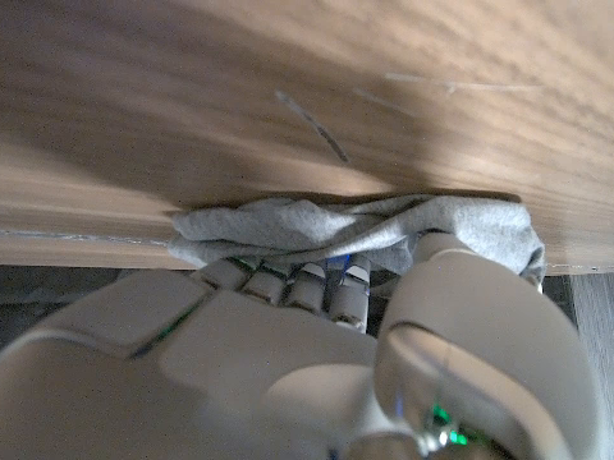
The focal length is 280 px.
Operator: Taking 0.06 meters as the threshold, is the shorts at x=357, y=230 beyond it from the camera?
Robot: yes
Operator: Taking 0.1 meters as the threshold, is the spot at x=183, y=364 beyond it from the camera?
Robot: no
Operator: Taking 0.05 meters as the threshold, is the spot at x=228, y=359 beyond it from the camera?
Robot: yes
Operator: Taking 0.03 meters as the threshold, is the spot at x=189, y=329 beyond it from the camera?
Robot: yes
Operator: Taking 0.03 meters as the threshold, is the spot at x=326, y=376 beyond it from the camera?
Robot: yes
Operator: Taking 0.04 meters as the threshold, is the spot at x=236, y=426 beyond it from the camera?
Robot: yes
